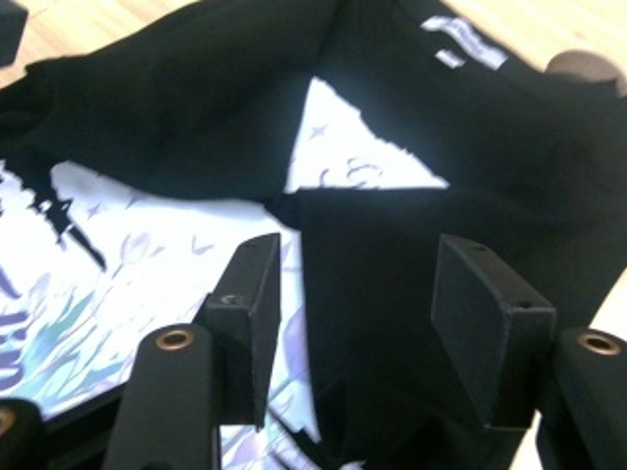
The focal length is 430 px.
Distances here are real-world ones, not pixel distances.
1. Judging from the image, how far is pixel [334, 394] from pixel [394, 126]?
14.3 centimetres
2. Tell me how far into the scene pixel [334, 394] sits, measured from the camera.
18.1 centimetres
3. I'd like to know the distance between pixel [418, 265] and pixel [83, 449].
16.5 centimetres
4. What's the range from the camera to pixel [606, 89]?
24.0 centimetres
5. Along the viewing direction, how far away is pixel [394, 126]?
23.4 centimetres
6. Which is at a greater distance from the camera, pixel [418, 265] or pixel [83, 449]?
pixel [418, 265]
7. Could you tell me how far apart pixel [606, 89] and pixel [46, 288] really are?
31.5 centimetres
